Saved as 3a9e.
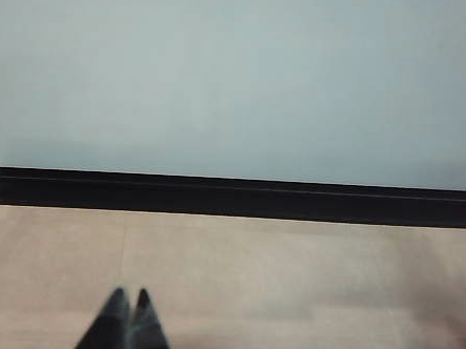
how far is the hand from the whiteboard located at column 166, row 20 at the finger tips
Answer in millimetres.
Approximately 415 mm
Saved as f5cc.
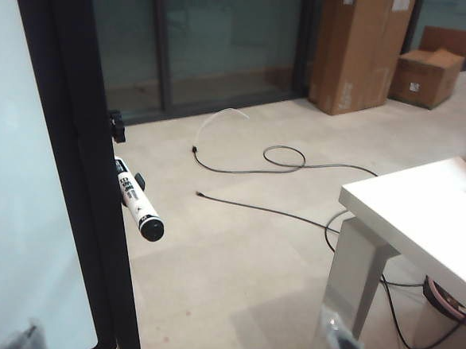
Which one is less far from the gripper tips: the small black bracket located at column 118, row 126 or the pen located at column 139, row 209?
The pen
